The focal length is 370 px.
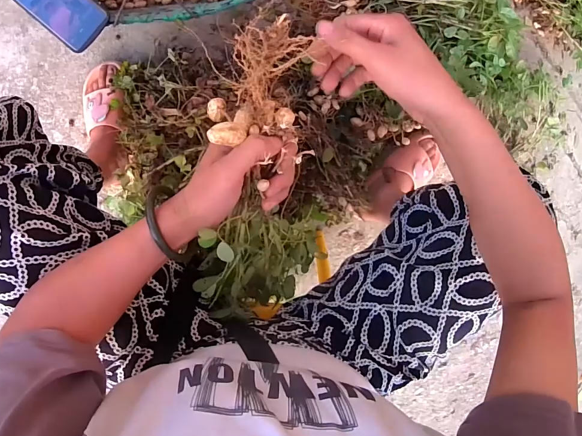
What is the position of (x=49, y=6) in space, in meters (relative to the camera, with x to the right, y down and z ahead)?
(-0.349, -0.305, 0.386)

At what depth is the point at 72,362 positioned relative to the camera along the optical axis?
0.246 m

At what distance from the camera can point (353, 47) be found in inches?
10.35

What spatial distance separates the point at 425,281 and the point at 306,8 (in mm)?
543

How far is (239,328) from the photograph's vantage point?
45.5 cm

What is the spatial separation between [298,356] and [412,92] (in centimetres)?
30.7

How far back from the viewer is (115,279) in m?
0.290

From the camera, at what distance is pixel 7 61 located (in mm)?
584

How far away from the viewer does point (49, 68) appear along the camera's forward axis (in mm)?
613

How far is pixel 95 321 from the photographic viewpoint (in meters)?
0.286

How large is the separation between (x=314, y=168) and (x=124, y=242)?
43.9 cm

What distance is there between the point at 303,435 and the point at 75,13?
58.4 cm

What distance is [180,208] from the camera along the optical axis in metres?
0.297

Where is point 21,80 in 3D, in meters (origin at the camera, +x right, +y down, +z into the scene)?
(-0.590, -0.293, 0.607)

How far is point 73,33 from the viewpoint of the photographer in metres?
0.419

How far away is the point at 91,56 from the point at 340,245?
71.4 cm

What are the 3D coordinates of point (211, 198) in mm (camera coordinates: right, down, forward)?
(-62, -15, 286)
